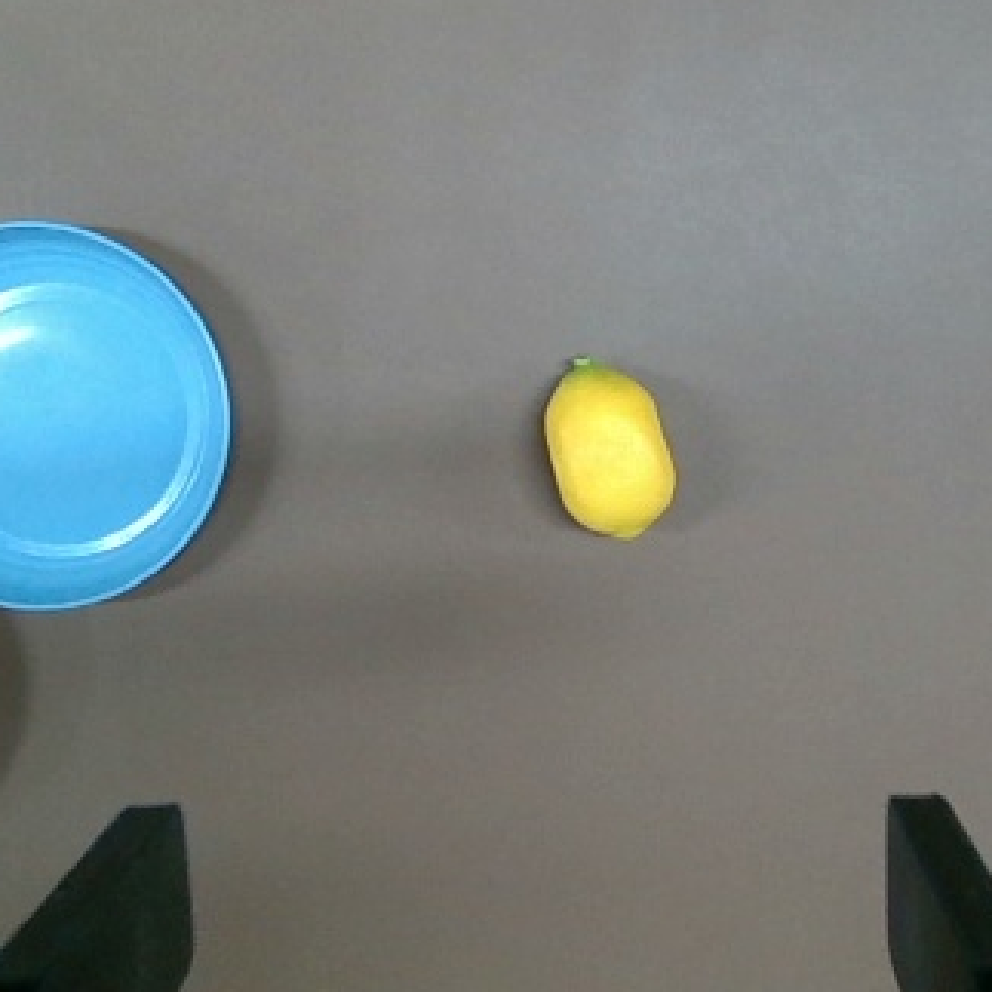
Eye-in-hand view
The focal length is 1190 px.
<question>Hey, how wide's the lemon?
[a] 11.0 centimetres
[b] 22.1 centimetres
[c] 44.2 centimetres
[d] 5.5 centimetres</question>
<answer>d</answer>
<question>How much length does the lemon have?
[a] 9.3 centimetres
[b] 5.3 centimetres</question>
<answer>a</answer>
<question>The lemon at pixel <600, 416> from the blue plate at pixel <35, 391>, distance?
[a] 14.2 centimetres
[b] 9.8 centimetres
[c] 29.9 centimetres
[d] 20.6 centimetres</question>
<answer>c</answer>
